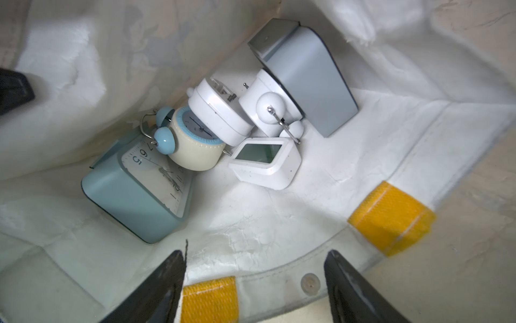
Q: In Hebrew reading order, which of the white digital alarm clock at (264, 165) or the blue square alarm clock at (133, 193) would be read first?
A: the white digital alarm clock
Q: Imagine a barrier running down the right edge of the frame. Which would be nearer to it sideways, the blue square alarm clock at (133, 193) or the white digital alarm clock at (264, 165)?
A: the white digital alarm clock
